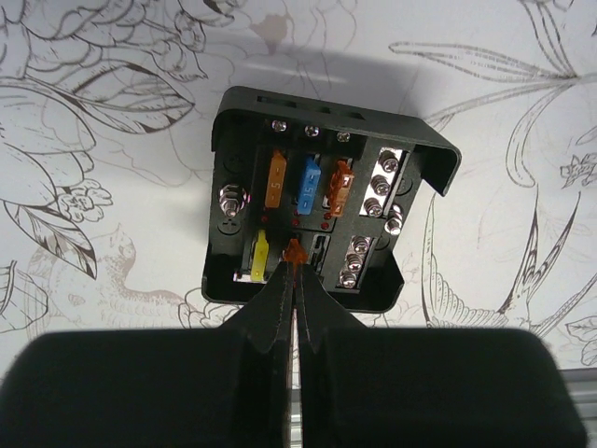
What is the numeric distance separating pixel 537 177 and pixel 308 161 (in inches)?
4.76

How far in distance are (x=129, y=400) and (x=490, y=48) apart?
16.6 centimetres

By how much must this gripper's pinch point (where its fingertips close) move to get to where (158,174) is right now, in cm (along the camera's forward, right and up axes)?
(0.8, -5.5, 4.0)

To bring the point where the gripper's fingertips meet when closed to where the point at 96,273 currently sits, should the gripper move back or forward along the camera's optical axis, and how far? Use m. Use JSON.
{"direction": "forward", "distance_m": 0.035}

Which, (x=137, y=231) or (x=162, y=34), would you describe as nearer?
(x=162, y=34)

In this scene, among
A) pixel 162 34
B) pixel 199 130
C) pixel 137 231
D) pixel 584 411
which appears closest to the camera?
pixel 162 34

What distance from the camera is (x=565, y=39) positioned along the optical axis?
0.143 metres

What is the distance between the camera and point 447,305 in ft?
0.737

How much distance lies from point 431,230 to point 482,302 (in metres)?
0.074

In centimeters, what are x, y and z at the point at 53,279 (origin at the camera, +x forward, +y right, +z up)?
(18.4, -12.5, -2.8)

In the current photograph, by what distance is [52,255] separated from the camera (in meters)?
0.176

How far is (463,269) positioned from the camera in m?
0.208

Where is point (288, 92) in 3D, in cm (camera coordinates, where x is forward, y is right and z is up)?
(14.4, -0.4, 5.2)

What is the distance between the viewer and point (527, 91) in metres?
0.153

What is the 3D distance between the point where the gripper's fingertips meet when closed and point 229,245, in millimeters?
32

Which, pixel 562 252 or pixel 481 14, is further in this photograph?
pixel 562 252

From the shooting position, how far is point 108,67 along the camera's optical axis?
133 mm

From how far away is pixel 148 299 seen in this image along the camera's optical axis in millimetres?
198

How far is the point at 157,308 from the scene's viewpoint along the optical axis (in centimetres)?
20.2

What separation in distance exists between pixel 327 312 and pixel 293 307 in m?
0.011

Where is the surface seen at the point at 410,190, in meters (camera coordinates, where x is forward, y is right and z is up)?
(0.154, 0.047, 0.015)

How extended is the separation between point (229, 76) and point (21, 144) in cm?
8.8

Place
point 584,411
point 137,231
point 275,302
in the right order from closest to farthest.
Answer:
1. point 275,302
2. point 137,231
3. point 584,411

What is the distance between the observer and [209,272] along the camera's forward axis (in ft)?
0.540

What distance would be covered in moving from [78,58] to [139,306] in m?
0.126

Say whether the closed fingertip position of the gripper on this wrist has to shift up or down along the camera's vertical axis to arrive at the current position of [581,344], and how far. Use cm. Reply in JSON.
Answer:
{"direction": "down", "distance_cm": 6.9}
